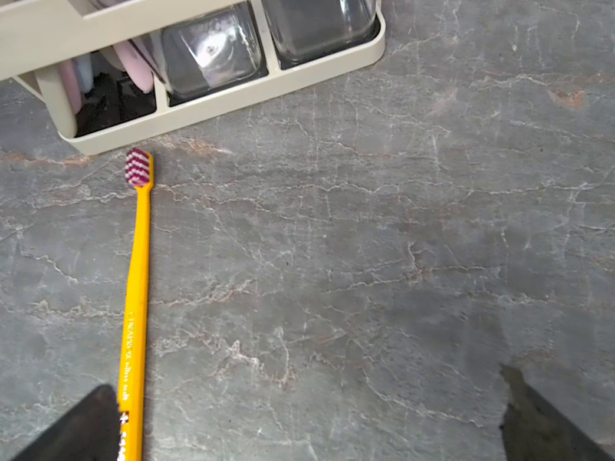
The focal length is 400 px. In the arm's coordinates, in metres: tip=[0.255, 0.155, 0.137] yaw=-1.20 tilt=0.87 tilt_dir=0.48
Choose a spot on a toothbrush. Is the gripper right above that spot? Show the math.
Toothbrush: at (138, 162)
Where the gripper would land: (339, 387)
Error right in the picture: about -0.125 m
Error up in the picture: about 0.120 m
Picture right, in the arm's axes = (cos(yaw), sin(yaw)) = (cos(-1.20), sin(-1.20)) = (0.362, -0.932)
Picture up, in the arm's axes = (-sin(yaw), cos(yaw)) = (0.932, 0.362)
Move = error right * picture right + error up * picture up = -0.125 * (0.362, -0.932) + 0.120 * (0.932, 0.362) = (0.067, 0.160) m
Target = tip + move = (0.255, 0.155) + (0.067, 0.160) = (0.322, 0.315) m
Length of the move = sqrt(0.067^2 + 0.160^2) = 0.173 m
Lined up (within 0.02 m)? 0.173 >= 0.02, so no
